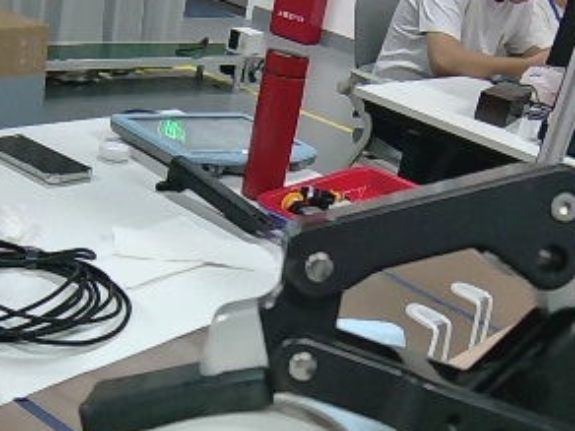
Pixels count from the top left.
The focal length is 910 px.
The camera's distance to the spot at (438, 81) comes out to 8 ft.
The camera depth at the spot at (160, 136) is 5 ft.
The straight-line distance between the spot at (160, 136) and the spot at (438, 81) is 4 ft.
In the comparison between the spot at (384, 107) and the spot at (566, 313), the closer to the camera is the spot at (566, 313).
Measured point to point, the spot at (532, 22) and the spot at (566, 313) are 9 ft apart.
